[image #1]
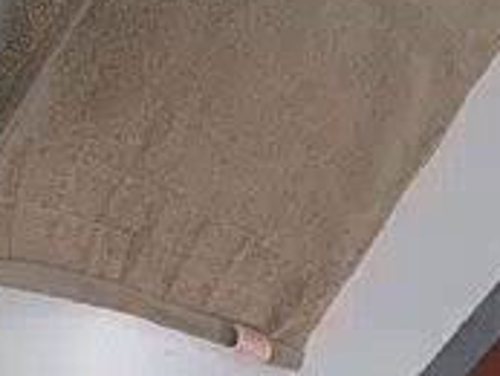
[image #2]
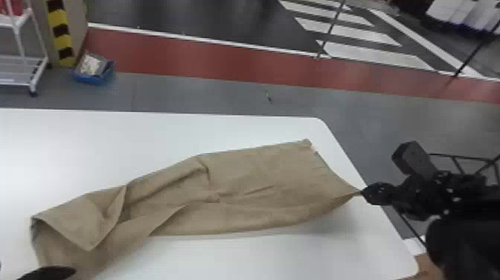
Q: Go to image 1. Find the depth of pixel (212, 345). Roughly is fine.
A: approximately 39 cm
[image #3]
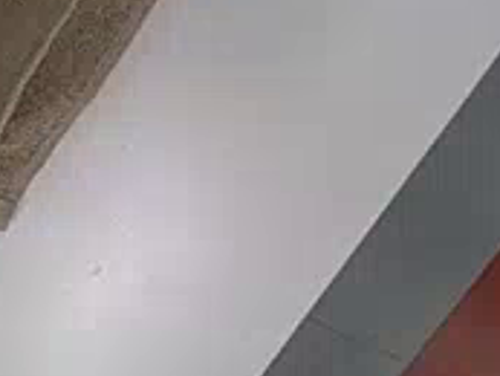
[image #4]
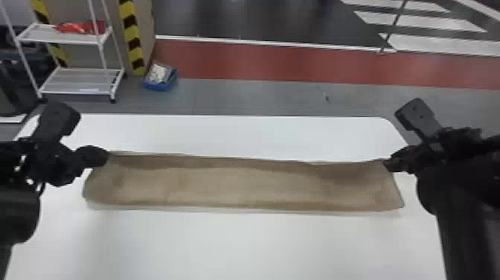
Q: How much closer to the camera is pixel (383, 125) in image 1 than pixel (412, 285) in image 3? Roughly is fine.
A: 149 cm
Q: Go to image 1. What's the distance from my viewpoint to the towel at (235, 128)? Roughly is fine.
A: approximately 34 cm
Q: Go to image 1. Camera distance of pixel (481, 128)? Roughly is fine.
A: approximately 45 cm
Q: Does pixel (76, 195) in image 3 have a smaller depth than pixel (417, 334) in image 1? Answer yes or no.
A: yes
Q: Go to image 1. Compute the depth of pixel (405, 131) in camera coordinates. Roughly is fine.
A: approximately 40 cm
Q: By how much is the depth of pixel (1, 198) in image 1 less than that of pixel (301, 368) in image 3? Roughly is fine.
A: 149 cm
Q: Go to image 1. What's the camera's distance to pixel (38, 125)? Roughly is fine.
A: approximately 29 cm
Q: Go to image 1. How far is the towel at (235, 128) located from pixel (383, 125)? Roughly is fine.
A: approximately 10 cm
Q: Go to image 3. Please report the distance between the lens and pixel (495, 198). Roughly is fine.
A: approximately 190 cm
